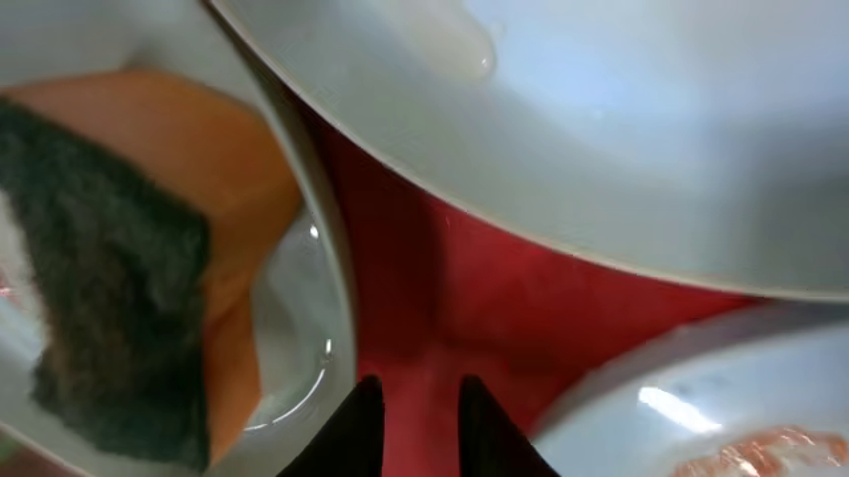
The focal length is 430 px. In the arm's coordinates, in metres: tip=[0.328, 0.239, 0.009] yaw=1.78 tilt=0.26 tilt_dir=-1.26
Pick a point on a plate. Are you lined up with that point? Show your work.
Plate: pixel (93, 35)
Spot straight below the gripper: (433, 355)
Error right in the picture: about -0.074 m
Error up in the picture: about 0.072 m
Picture right, in the arm's axes = (cos(yaw), sin(yaw)) = (cos(1.78), sin(1.78)) = (-0.208, 0.978)
Picture up, in the arm's axes = (-sin(yaw), cos(yaw)) = (-0.978, -0.208)
Move = error right * picture right + error up * picture up = -0.074 * (-0.208, 0.978) + 0.072 * (-0.978, -0.208) = (-0.055, -0.087) m
Target = tip + move = (0.328, 0.239) + (-0.055, -0.087) = (0.273, 0.152) m
Length of the move = sqrt((-0.055)^2 + (-0.087)^2) = 0.103 m
Lined up (within 0.02 m)? 0.103 >= 0.02, so no
